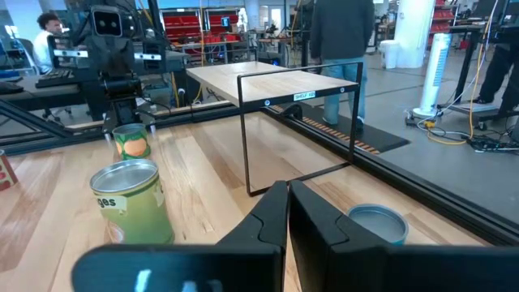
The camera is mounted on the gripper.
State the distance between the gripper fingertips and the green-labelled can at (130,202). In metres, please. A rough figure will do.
0.22 meters
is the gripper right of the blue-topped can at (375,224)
No
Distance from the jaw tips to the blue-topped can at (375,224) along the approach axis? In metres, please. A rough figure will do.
0.16 meters
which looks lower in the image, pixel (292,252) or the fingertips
Pixel (292,252)
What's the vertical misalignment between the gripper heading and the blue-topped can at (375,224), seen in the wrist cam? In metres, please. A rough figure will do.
0.14 meters down
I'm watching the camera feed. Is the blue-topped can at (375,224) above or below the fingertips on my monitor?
Below
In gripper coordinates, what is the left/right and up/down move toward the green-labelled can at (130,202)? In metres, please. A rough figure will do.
0.15 meters left, 0.09 meters down
